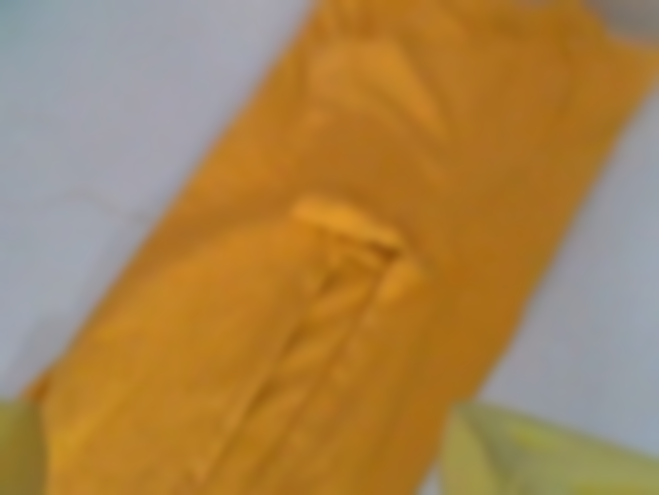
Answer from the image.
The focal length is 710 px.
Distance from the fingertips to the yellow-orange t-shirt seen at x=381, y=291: 34.3 cm.
